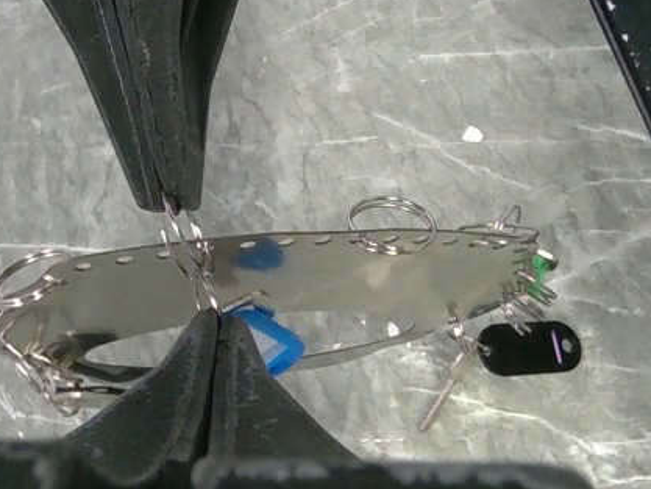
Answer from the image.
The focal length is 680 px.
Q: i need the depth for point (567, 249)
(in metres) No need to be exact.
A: Estimated at 0.32 metres.
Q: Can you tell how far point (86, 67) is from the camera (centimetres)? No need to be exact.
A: Maybe 12 centimetres.
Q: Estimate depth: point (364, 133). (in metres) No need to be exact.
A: Somewhere near 0.37 metres.
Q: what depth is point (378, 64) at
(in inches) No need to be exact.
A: Somewhere near 15 inches.
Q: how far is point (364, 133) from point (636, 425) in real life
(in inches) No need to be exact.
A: It comes to 7 inches.
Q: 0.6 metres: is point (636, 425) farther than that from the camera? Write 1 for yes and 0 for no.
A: 0
